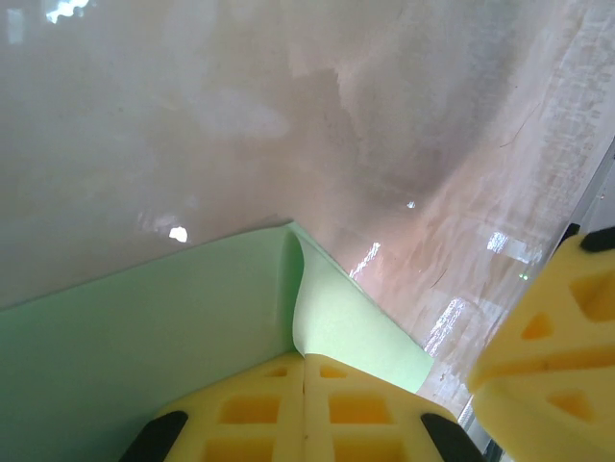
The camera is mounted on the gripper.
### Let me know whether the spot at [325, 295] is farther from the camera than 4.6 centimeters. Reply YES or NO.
YES

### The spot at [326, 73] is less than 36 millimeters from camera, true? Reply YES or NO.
NO

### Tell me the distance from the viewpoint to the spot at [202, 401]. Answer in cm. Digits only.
6.7

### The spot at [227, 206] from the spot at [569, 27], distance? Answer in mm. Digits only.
187

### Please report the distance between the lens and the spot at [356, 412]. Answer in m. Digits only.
0.072

